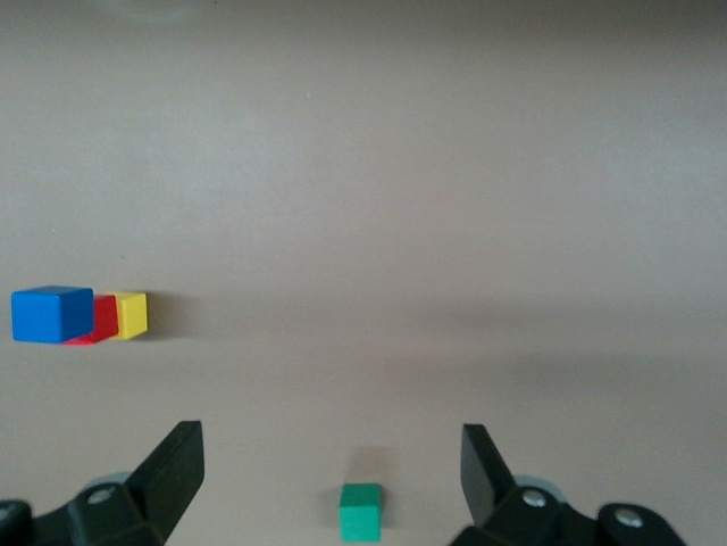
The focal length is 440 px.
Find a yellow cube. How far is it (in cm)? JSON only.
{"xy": [130, 302], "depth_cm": 53.4}
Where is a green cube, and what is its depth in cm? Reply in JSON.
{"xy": [359, 506], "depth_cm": 53.9}
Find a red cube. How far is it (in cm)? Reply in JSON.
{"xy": [105, 304], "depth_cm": 49.7}
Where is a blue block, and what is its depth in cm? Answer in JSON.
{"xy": [49, 313], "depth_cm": 42.4}
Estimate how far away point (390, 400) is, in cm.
56.7
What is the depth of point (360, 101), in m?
0.53
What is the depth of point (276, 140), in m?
0.54
